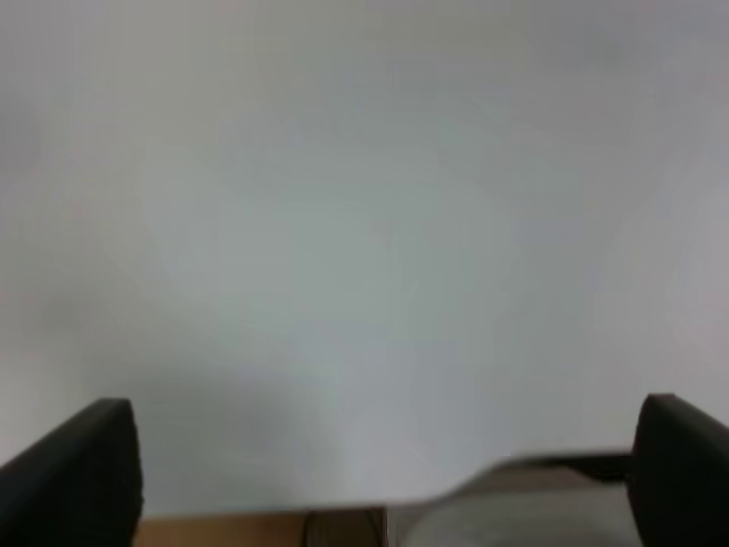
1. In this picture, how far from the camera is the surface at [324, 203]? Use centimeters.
31.3
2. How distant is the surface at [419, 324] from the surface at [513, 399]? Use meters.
0.062
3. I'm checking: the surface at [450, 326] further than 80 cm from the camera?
no
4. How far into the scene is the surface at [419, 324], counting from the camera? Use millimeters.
330
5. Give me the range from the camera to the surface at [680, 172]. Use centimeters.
32.3
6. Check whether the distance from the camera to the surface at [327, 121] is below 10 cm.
no
